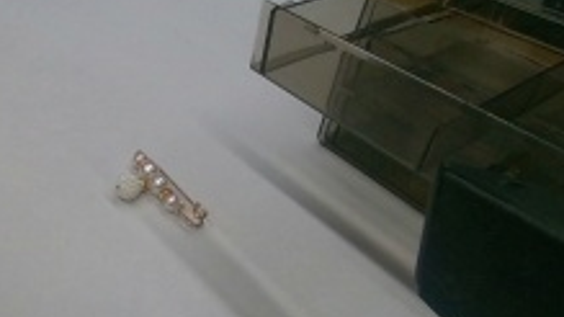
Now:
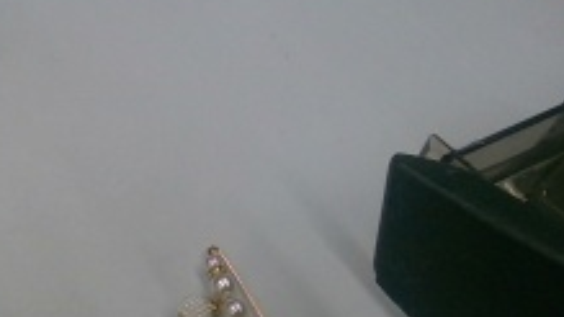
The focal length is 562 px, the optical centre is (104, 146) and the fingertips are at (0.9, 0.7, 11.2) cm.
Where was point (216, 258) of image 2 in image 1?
[142, 155]
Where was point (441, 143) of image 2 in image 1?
[269, 3]
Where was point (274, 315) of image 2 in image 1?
[188, 186]
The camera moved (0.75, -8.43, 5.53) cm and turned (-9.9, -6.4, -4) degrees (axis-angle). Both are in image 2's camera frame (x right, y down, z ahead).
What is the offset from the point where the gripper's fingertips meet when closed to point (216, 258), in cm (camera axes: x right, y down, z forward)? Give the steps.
In image 1: (142, 155)
Lens distortion: small
Without the rotation = (142, 155) rotated by (9.9, 6.4, 4) degrees = (209, 62)
Disparity in y = 62 - 258 = -196 px
Pixels from centre = 62 - 146 = -84 px
Depth = (focal length * move down - pixels from centre * move ahead) / disparity = (562 * (-8.43) - (-84) * 5.53) / (-196) = (-4737.66 - (-464.52)) / (-196) = -4273.14 / (-196) = 21.8 cm
Right of the camera = (x - centre x) * depth / focal length = (216 - 104) * 21.8 / 562 = 4.3 cm
Down from the camera = (y - centre y) * depth / focal length = (258 - 146) * 21.8 / 562 = 4.3 cm
Offset = (right, down, depth) - fingertips = (4.3, 4.3, 21.8) - (0.9, 0.7, 11.2) = (3.4, 3.6, 10.6) cm
Between the fingers? no
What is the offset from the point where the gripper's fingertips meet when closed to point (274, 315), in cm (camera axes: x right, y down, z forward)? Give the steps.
In image 1: (188, 186)
Lens distortion: small
Without the rotation = (188, 186) rotated by (9.9, 6.4, 4) degrees = (254, 97)
Disparity in y = 97 - 315 = -218 px
Pixels from centre = 97 - 146 = -49 px
Depth = (focal length * move down - pixels from centre * move ahead) / disparity = (562 * (-8.43) - (-49) * 5.53) / (-218) = (-4737.66 - (-270.97)) / (-218) = -4466.69 / (-218) = 20.5 cm
Right of the camera = (x - centre x) * depth / focal length = (274 - 104) * 20.5 / 562 = 6.2 cm
Down from the camera = (y - centre y) * depth / focal length = (315 - 146) * 20.5 / 562 = 6.2 cm
Offset = (right, down, depth) - fingertips = (6.2, 6.2, 20.5) - (0.9, 0.7, 11.2) = (5.3, 5.5, 9.3) cm
Between the fingers? no
